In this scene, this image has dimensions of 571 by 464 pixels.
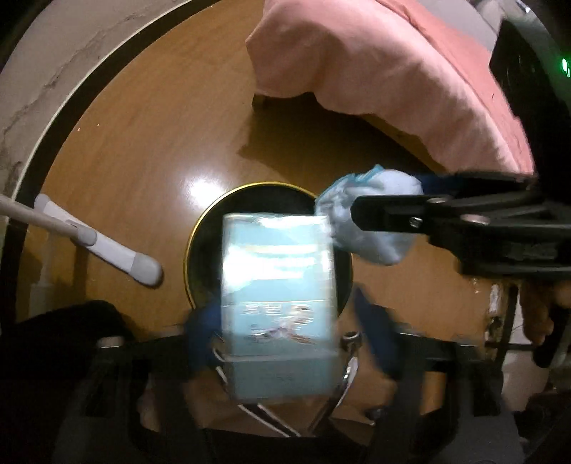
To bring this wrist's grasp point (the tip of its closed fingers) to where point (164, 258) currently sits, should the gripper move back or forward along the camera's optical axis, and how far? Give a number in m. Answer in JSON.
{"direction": "forward", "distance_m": 0.317}

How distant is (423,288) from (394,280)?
15.1 centimetres

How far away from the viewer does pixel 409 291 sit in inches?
23.15

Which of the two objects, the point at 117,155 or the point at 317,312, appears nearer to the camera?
the point at 317,312

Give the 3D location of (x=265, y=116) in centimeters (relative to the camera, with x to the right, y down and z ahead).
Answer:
(-5.9, -33.1, 55.6)

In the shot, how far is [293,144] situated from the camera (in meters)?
0.562

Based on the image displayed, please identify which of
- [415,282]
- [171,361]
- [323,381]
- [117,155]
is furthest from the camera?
[415,282]

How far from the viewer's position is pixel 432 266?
0.635 meters

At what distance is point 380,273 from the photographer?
0.566 metres

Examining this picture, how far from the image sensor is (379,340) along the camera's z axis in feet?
0.228

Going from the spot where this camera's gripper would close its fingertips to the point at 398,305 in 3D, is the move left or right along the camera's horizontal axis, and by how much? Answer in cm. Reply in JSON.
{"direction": "right", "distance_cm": 33.9}

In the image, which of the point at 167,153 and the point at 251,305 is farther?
the point at 167,153

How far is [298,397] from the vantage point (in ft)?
0.252

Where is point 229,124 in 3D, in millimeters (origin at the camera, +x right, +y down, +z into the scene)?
(-154, -293, 523)

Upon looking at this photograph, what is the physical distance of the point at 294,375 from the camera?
3.15 inches

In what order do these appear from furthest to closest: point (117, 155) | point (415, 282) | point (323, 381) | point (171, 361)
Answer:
1. point (415, 282)
2. point (117, 155)
3. point (323, 381)
4. point (171, 361)

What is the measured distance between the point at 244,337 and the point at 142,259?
467mm

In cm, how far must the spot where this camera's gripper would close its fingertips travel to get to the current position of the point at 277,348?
4.9

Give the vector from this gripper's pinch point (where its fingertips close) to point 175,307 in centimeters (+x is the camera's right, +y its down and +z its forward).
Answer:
(-26.1, 14.3, 31.5)

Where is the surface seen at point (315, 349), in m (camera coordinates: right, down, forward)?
(0.013, 0.052, 0.085)

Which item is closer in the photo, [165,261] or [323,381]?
[323,381]

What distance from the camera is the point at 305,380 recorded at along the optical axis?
0.261ft

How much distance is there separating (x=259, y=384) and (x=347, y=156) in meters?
0.625

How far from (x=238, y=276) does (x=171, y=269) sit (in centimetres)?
44.1

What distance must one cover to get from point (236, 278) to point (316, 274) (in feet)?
0.118

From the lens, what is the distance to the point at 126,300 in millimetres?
406

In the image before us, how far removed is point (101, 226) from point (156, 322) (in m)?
0.277
